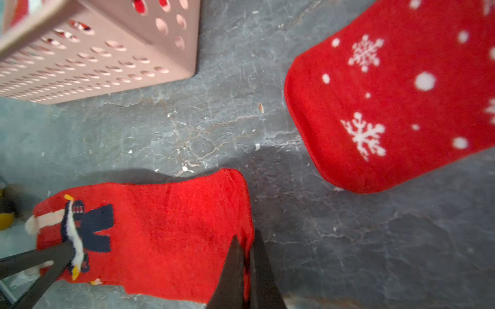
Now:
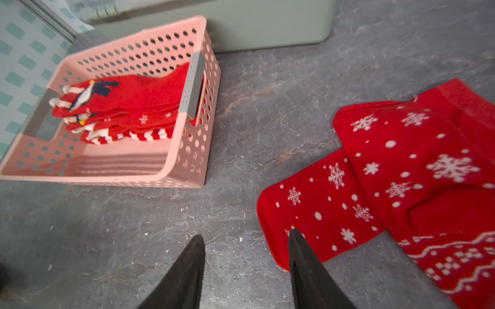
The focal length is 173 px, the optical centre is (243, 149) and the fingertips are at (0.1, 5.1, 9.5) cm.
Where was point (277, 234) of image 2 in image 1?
[323, 131]
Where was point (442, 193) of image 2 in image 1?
out of view
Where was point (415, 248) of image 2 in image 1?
out of view
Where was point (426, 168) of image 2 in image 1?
out of view
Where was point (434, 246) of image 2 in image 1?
out of view
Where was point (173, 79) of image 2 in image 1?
out of view
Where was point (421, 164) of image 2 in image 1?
out of view
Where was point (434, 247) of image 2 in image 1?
out of view
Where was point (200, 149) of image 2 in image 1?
[179, 2]
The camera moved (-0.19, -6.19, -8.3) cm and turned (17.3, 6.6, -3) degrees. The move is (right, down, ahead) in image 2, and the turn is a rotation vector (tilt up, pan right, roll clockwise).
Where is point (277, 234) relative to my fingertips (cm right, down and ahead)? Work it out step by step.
Match in image 1: (323, 131)
Lens distortion: small, but non-square pixels can throw off triangulation
Depth by eye: about 18.7 cm
Right of the camera: about 3.6 cm
Down from the camera: about 8.5 cm
Offset = (right, down, depth) - fingertips = (3.6, 8.5, 18.7) - (0.1, 5.1, 9.5) = (3.5, 3.4, 9.2) cm
Would the fingertips close on that exact spot? no
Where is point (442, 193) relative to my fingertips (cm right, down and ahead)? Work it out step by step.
Match in image 1: out of view, so can't triangulate
Depth by eye: about 13.3 cm
Right of the camera: about 15.3 cm
Down from the camera: about 3.2 cm
Offset = (right, down, depth) - fingertips = (15.3, 3.2, 13.3) - (0.1, 5.1, 9.5) = (15.2, -1.9, 3.8) cm
Would the fingertips close on that exact spot? no
